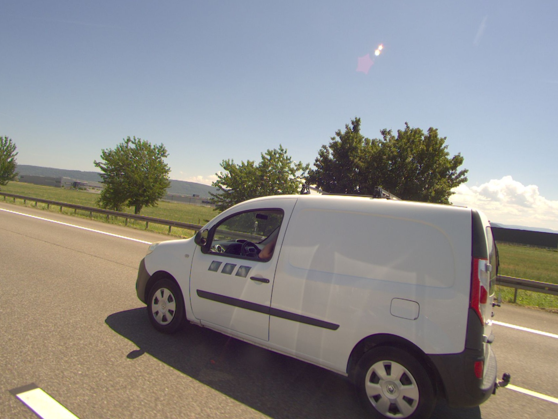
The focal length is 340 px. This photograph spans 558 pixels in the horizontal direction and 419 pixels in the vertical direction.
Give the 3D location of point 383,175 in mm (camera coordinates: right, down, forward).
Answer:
(5235, -1615, 17094)

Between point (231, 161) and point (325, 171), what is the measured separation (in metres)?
6.53

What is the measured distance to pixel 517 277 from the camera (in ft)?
7.80

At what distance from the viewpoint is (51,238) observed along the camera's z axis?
37.2ft

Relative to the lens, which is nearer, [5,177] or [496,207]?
[496,207]

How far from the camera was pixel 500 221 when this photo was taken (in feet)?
8.33

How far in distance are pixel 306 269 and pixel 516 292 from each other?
1840 mm

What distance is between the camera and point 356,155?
1900cm

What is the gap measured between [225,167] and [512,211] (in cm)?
2109

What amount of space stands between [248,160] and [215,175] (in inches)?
93.3

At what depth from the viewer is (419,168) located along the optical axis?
16736 mm

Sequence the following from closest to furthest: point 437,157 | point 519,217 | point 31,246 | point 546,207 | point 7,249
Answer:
point 546,207, point 519,217, point 7,249, point 31,246, point 437,157

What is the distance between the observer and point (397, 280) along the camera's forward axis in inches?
107

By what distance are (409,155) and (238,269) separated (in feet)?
47.3

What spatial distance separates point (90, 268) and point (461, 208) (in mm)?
7336

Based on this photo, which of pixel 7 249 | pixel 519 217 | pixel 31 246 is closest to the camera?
pixel 519 217

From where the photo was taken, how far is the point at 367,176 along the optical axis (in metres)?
17.7

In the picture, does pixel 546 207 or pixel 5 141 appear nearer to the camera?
pixel 546 207

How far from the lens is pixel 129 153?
95.8 feet

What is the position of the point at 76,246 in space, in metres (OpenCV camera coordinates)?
(-5.95, 1.04, 10.24)

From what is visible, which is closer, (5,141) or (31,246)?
(31,246)

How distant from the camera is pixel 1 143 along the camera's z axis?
155 feet

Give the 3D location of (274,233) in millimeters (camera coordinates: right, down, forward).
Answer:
(-46, 234, 3428)
